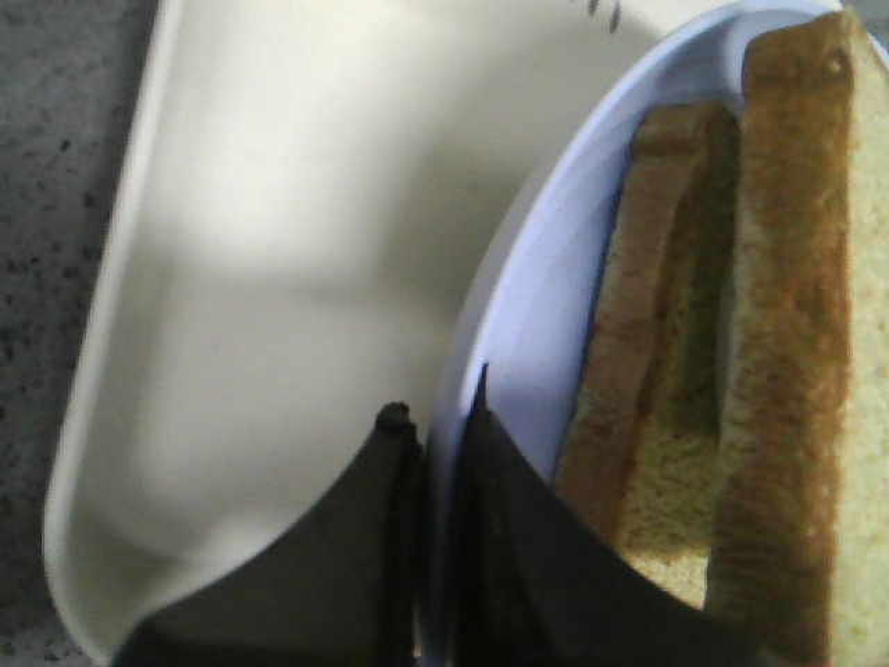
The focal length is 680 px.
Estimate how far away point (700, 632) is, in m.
0.062
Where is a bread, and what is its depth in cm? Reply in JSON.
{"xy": [636, 464], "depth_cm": 13.8}
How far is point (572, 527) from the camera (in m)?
0.084
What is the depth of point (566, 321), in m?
0.155
